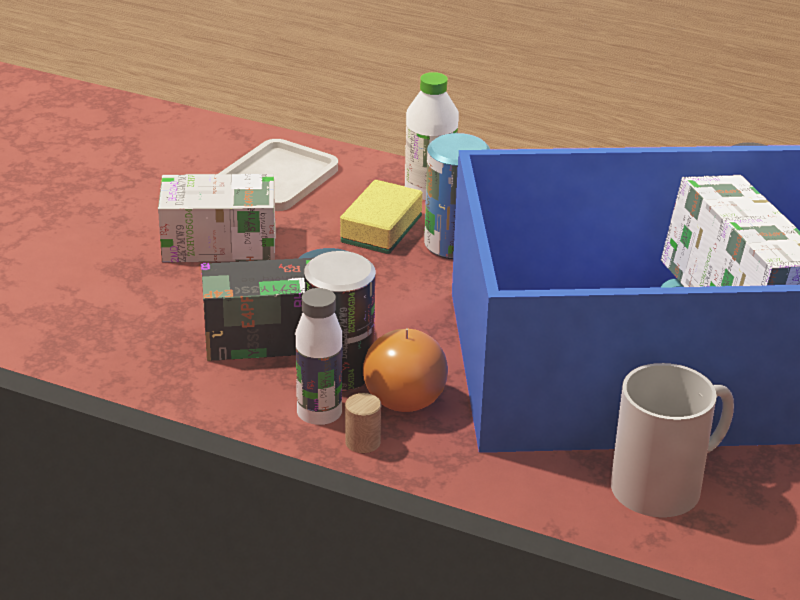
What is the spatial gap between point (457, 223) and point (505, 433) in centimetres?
25.3

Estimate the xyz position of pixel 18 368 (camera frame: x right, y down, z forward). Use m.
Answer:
(-0.368, 0.066, 1.565)

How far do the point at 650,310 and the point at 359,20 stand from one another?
8.391ft

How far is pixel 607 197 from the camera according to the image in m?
1.62

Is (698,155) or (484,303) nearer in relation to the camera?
(484,303)

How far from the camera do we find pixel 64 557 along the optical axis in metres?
1.25

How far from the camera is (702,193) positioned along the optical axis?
1.56m

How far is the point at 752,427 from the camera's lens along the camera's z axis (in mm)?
1480

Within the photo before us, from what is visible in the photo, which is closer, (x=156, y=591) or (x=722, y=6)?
(x=156, y=591)

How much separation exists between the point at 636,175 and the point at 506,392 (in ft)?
1.00

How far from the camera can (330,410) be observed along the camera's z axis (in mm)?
1498

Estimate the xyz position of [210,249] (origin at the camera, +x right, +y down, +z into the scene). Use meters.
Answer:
(-0.201, -0.054, 1.721)

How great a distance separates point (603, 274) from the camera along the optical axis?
5.502 feet

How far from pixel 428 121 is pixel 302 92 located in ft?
5.80

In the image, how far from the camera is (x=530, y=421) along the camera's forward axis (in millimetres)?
1458

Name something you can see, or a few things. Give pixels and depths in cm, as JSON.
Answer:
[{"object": "bottle", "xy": [427, 126], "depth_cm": 179.6}, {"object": "mug", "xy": [664, 444], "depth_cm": 136.2}]

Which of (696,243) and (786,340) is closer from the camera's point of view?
(786,340)

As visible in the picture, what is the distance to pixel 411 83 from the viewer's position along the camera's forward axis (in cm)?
357.5
